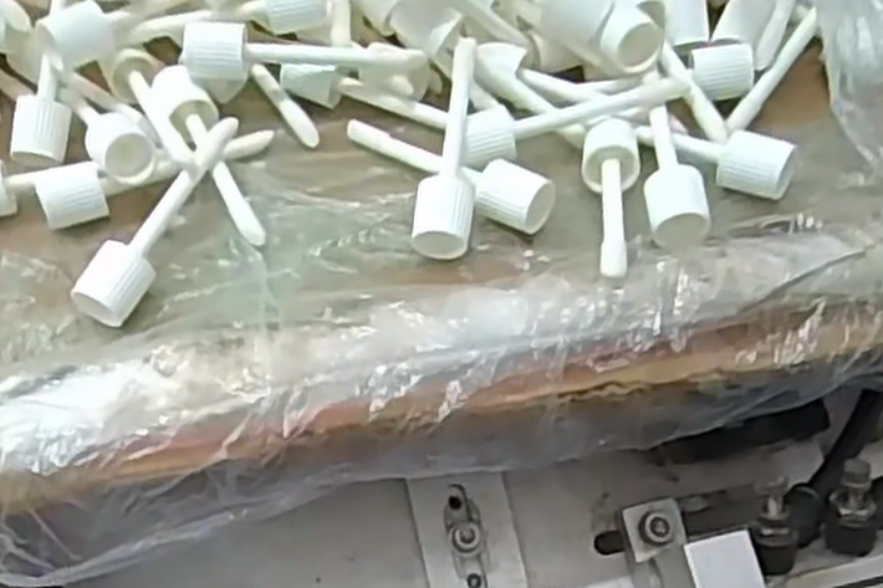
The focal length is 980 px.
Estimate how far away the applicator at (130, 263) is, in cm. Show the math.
Edge pixels: (228, 117), (92, 319)
True span ≈ 8.0 cm
Span in the image = sqrt((228 - 92)^2 + (319 - 117)^2) = 244 px
Depth = focal length * true span / span in the image = 980 * 8.0 / 244 = 32.1 cm
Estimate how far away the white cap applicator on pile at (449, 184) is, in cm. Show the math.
Edge pixels: (465, 37), (438, 260)
True span ≈ 7.4 cm
Span in the image = sqrt((465 - 438)^2 + (260 - 37)^2) = 225 px
Depth = focal length * true span / span in the image = 980 * 7.4 / 225 = 32.2 cm
